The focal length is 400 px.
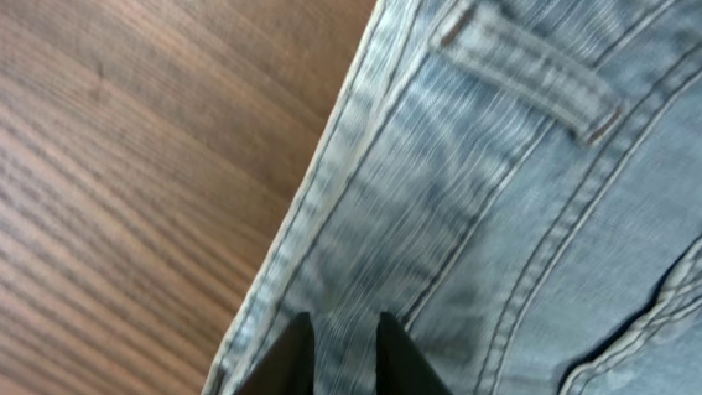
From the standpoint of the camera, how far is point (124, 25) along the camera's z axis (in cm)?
10.7

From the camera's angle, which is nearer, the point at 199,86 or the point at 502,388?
the point at 199,86

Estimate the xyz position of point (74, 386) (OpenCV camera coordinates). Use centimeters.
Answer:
(-9.1, 6.2, 13.1)

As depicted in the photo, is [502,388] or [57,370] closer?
[57,370]

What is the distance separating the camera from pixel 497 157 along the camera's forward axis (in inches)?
4.86

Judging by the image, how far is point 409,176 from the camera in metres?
0.122

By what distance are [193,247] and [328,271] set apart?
0.043m

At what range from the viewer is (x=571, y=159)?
0.418 feet

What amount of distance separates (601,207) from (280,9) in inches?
4.75

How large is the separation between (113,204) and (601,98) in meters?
0.151

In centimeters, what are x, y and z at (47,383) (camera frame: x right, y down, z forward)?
(-9.8, 6.0, 12.9)

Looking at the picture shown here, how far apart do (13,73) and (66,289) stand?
0.209ft

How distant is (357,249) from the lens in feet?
0.418

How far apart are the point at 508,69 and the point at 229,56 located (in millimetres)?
81

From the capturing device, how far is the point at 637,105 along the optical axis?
0.126m

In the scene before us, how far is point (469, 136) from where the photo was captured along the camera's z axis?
0.396 ft

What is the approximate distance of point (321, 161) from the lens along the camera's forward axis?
123 millimetres

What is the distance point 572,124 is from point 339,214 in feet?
0.253

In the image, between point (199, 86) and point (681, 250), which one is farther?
point (681, 250)

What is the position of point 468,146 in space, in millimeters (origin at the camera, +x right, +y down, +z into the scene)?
(36, -15, 122)

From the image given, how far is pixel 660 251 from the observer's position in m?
0.143
